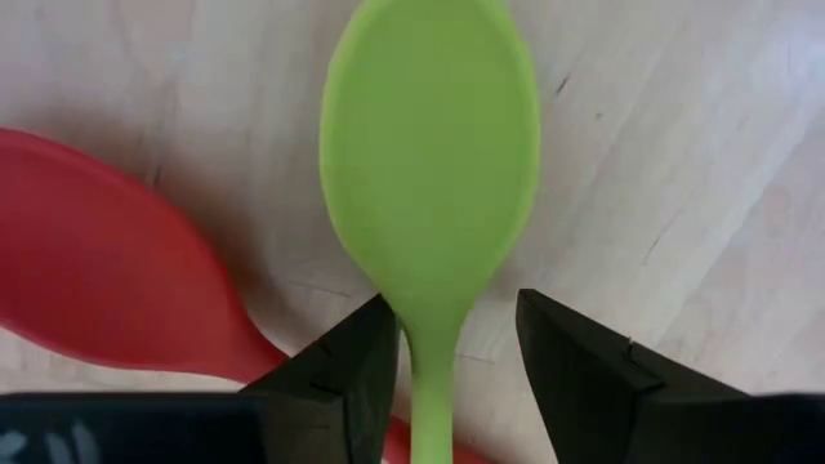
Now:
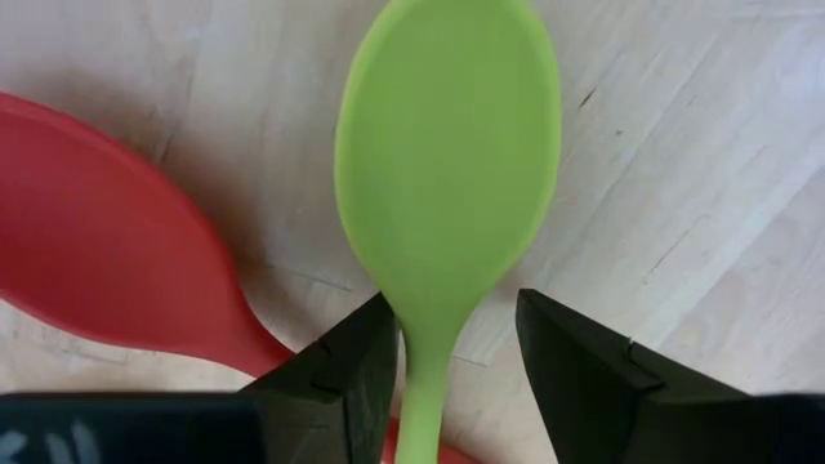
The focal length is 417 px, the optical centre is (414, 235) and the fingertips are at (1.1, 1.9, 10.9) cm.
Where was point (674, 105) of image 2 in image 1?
[650, 85]
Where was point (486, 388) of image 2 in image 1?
[496, 387]
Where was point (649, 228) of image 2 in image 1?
[640, 209]
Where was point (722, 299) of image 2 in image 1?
[726, 275]
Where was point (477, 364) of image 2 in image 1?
[485, 361]
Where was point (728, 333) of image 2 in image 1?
[738, 308]
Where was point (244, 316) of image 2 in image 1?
[245, 328]
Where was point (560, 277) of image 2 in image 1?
[558, 268]
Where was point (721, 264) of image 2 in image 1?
[719, 239]
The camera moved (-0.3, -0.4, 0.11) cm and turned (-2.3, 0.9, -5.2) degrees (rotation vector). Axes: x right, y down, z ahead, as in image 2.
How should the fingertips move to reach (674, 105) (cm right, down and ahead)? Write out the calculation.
Match in image 1: (650, 85)
Lens distortion: small
Corrected for the turn = (650, 85) rotated by (2.3, -0.9, 5.2) degrees = (658, 89)
Shift in x = 658 − 674 = -16 px
Pixels from centre = 658 − 414 = 244 px
Depth = (focal length × move right − pixels from centre × move ahead) ÷ shift = (417 × (-0.3) − 244 × 0.11) ÷ (-16) = (-125.1 − 26.84) ÷ (-16) = -151.94 ÷ (-16) = 9.5 cm
Right of the camera = (x − centre x) × depth ÷ focal length = (674 − 414) × 9.5 ÷ 417 = 5.9 cm
Down from the camera = (y − centre y) × depth ÷ focal length = (105 − 235) × 9.5 ÷ 417 = -3.0 cm
Offset = (right, down, depth) − fingertips = (5.9, -3.0, 9.5) − (1.1, 1.9, 10.9) = (4.8, -4.9, -1.4) cm
Between the fingers? no
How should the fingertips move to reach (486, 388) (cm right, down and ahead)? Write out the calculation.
Match in image 1: (496, 387)
Lens distortion: small
Corrected for the turn = (496, 387) rotated by (2.3, -0.9, 5.2) degrees = (475, 374)
Shift in y = 374 − 388 = -14 px
Pixels from centre = 374 − 235 = 139 px
Depth = (focal length × move down − pixels from centre × move ahead) ÷ shift = (417 × (-0.4) − 139 × 0.11) ÷ (-14) = (-166.8 − 15.29) ÷ (-14) = -182.09 ÷ (-14) = 13.0 cm
Right of the camera = (x − centre x) × depth ÷ focal length = (486 − 414) × 13.0 ÷ 417 = 2.2 cm
Down from the camera = (y − centre y) × depth ÷ focal length = (388 − 235) × 13.0 ÷ 417 = 4.8 cm
Offset = (right, down, depth) − fingertips = (2.2, 4.8, 13.0) − (1.1, 1.9, 10.9) = (1.1, 2.9, 2.1) cm
Between the fingers? no
